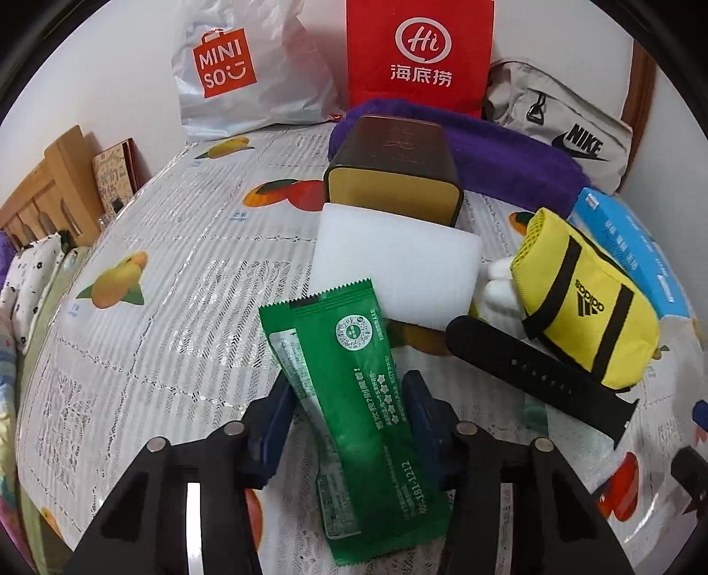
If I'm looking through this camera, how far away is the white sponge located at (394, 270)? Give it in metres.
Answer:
About 0.127 m
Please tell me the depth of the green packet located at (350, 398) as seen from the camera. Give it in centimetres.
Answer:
About 10.6 cm
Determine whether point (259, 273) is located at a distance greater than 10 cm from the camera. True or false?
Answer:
True
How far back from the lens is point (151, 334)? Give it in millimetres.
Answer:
About 139 mm
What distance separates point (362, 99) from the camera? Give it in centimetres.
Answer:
About 34.4 cm
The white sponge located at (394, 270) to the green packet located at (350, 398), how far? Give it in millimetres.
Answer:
About 62 mm
